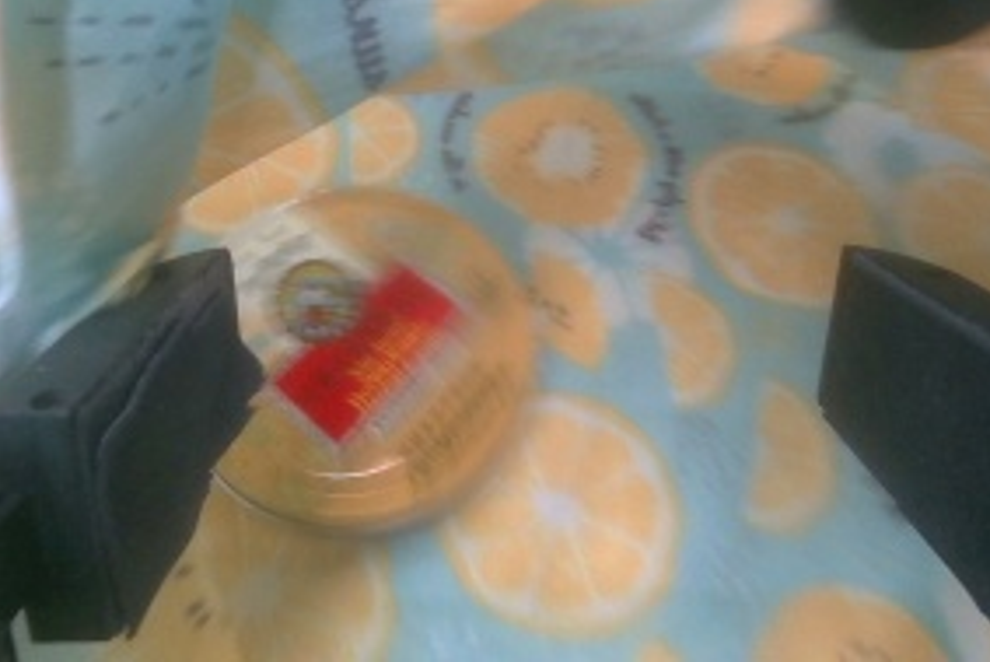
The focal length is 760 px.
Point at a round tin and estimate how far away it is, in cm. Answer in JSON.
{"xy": [372, 348], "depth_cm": 16.9}
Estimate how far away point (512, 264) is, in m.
0.184
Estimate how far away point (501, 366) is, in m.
0.170
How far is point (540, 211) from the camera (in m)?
0.193
